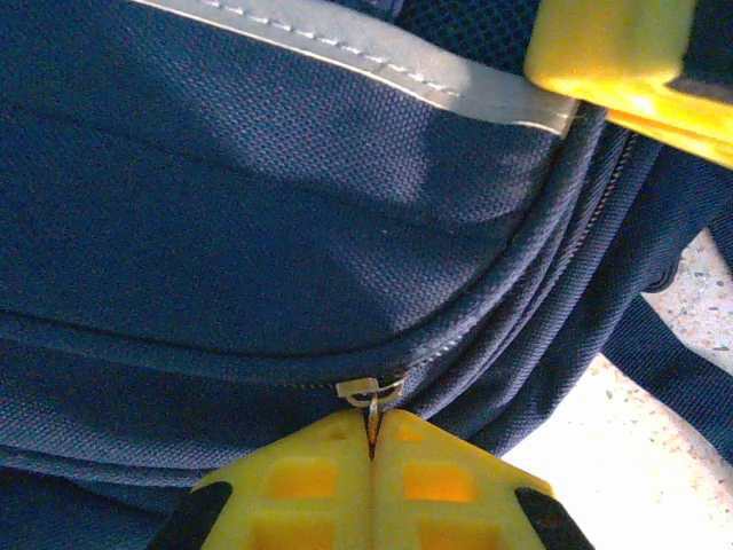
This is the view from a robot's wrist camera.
Q: Q: distance between the zipper seen at (359, 387) and the surface at (269, 60)? Answer in a sentence.
A: The distance of the zipper seen at (359, 387) from the surface at (269, 60) is about 59 millimetres.
Q: Guess how far the surface at (269, 60) is from the lens. Answer in a sentence.
A: The camera is separated from the surface at (269, 60) by 71 millimetres.
Q: is the surface at (622, 407) closer than 340 millimetres to the camera
(yes/no)
A: Yes
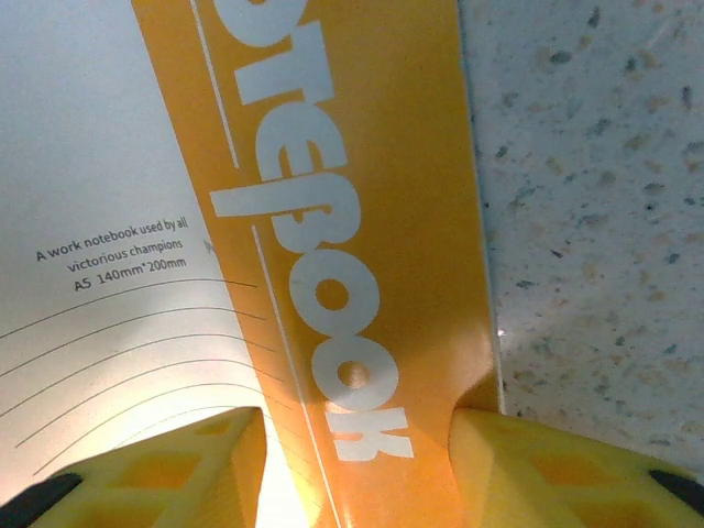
Q: Q: distance between the notebook seen at (330, 220) and the surface at (270, 132)? Answer in a sentence.
A: The distance of the notebook seen at (330, 220) from the surface at (270, 132) is about 19 millimetres.
Q: Guess how far the surface at (330, 473) is from the lens. Answer in a sentence.
A: The camera is separated from the surface at (330, 473) by 107 millimetres.
Q: is the surface at (556, 469) closer than 100 millimetres to the camera
(yes/no)
A: Yes
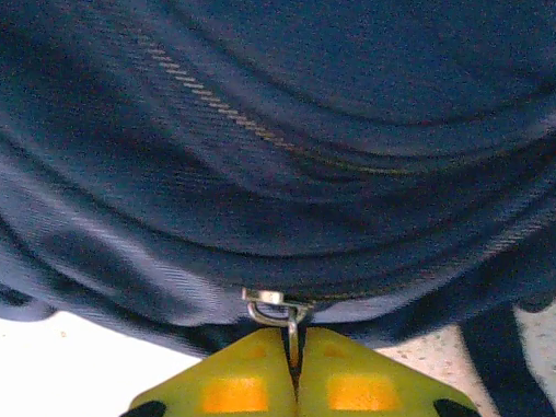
Q: Q: distance between the bag seen at (290, 92) and the surface at (486, 324)? Answer in a sentence.
A: The distance of the bag seen at (290, 92) from the surface at (486, 324) is about 139 millimetres.
Q: Guess how far the bag seen at (290, 92) is from the lens. Answer in a sentence.
A: The camera is separated from the bag seen at (290, 92) by 73 millimetres.
Q: is the surface at (36, 157) closer than 140 millimetres to the camera
(yes/no)
A: Yes
